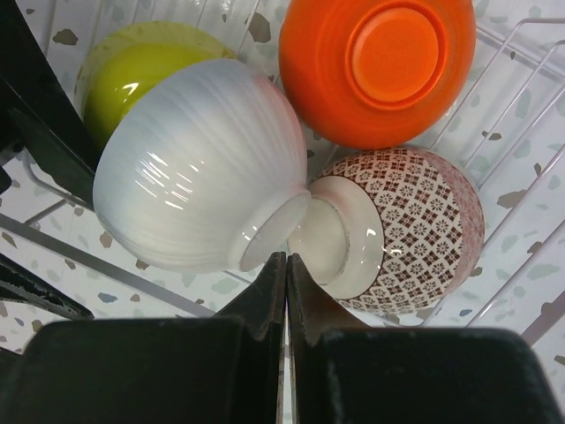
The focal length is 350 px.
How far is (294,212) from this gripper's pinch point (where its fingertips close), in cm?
3.0

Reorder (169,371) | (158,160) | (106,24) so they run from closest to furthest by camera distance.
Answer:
(169,371), (158,160), (106,24)

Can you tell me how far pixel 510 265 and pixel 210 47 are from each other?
28.3cm

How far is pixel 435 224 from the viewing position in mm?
185

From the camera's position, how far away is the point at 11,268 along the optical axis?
13.8 cm

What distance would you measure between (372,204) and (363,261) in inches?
1.22

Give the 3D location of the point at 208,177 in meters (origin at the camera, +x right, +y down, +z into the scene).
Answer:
(-0.033, -0.016, 0.142)

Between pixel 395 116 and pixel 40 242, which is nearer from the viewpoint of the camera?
pixel 395 116

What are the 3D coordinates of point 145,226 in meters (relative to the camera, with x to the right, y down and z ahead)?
(-0.061, 0.004, 0.147)

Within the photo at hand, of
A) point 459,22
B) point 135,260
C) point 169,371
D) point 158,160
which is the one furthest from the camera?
point 135,260

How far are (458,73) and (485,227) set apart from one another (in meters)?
0.15

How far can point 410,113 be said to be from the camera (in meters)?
0.18

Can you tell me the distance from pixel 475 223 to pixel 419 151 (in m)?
0.06

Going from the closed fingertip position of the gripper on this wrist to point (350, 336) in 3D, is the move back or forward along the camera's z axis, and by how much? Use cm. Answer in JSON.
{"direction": "back", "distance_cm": 11.6}

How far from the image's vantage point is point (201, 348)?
0.107 ft

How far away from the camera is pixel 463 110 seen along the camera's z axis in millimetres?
249

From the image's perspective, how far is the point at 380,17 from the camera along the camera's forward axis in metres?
0.16

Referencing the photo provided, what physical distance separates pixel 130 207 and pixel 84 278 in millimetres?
244

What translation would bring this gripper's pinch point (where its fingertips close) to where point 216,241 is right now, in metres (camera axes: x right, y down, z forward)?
(-0.031, -0.007, 0.006)

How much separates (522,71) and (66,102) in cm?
27.5

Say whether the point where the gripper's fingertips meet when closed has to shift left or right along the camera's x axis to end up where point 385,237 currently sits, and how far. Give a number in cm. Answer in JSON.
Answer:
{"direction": "right", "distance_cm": 5.2}

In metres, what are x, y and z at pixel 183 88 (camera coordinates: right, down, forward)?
(-0.043, -0.052, 0.140)

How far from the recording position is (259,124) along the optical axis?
151mm

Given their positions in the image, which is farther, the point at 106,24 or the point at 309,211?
the point at 106,24

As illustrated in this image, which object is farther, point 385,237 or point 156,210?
point 385,237

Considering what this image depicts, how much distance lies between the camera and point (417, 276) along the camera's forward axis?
0.618 ft

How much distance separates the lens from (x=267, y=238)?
6.47 inches
